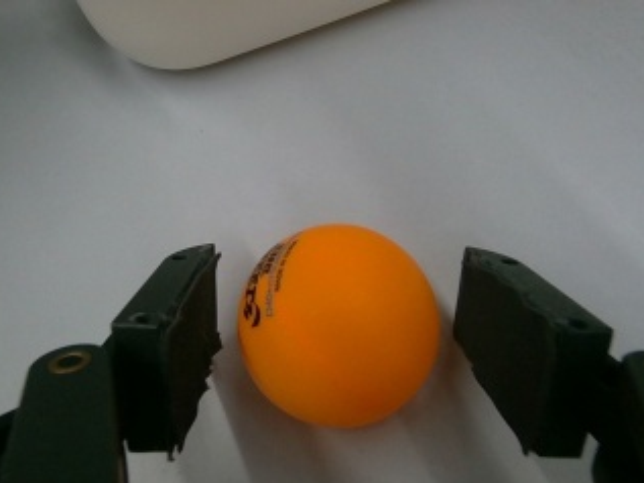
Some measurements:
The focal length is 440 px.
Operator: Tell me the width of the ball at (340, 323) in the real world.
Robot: 3.8 cm
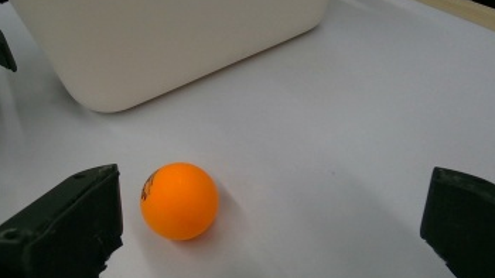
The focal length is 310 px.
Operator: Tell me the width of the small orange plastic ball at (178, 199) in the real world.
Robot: 3.8 cm
